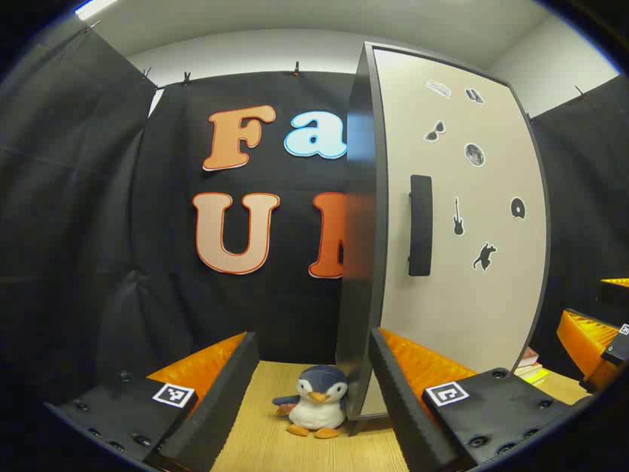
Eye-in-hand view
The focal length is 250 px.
**Question:** How much larger is the depth of the penguin plush near column 313, row 403 than that of the point at column 381, row 280? I need it in cm. Reply in plain English.
**Answer:** From the viewpoint, the penguin plush near column 313, row 403 is farther than the point at column 381, row 280 by approximately 5.2 cm.

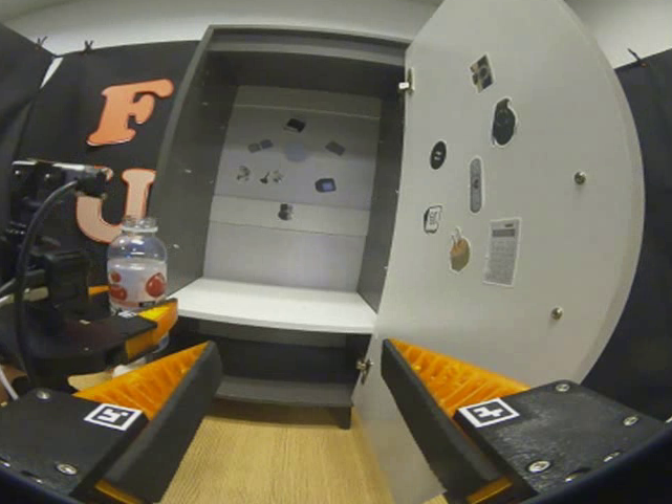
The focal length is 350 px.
**Question:** How much larger is the depth of the point at column 251, row 96 than that of the point at column 238, row 53? I need it in cm. Reply in plain English.
**Answer:** From the viewpoint, the point at column 251, row 96 is farther than the point at column 238, row 53 by approximately 8.8 cm.

